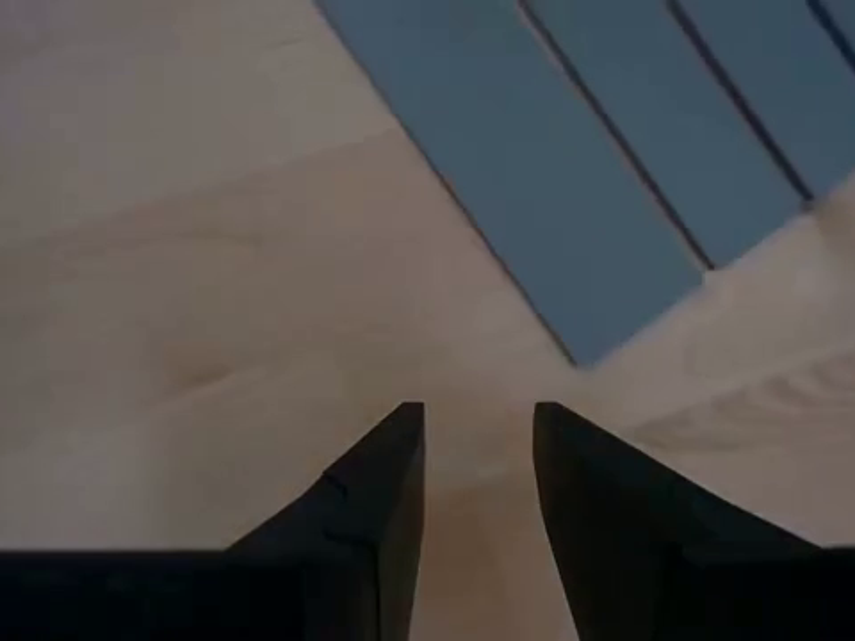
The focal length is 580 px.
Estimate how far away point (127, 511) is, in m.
0.13
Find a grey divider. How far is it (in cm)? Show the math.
Pixel: (504, 130)
Edge pixels: (449, 186), (575, 96)
Size in pixels = sqrt((575 - 449)^2 + (186 - 96)^2) = 155 px
True size: about 4.1 cm
Distance = focal length * true size / size in pixels = 580 * 4.1 / 155 = 15.3 cm
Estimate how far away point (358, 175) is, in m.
0.14
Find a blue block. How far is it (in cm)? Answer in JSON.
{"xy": [806, 95], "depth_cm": 15.5}
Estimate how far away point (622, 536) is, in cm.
6.5
